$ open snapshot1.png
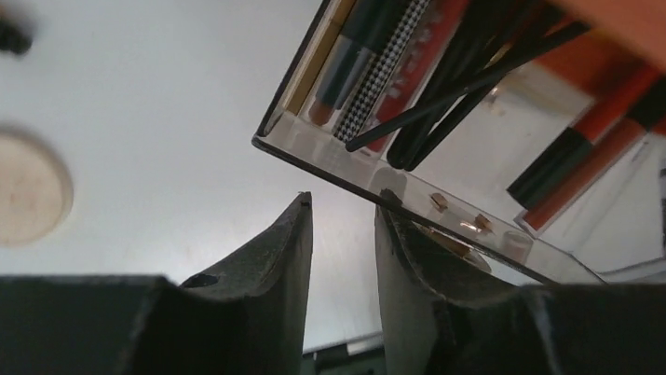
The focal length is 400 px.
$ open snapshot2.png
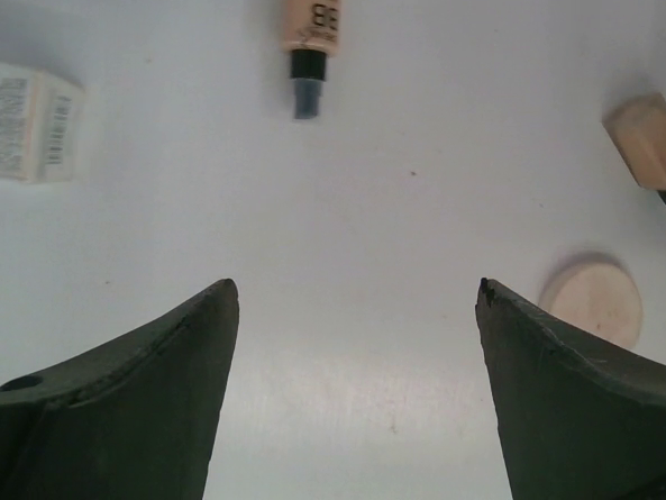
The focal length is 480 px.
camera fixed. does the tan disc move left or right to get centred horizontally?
Left.
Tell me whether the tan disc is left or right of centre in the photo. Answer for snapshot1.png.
Left.
